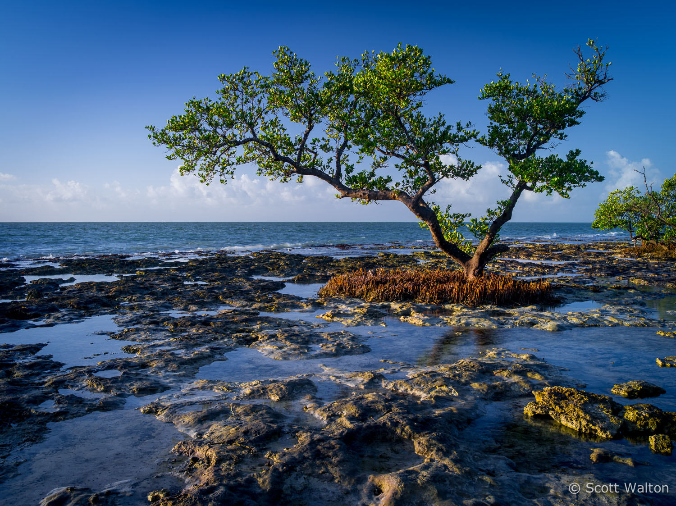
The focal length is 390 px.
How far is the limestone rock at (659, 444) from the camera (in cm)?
394.3
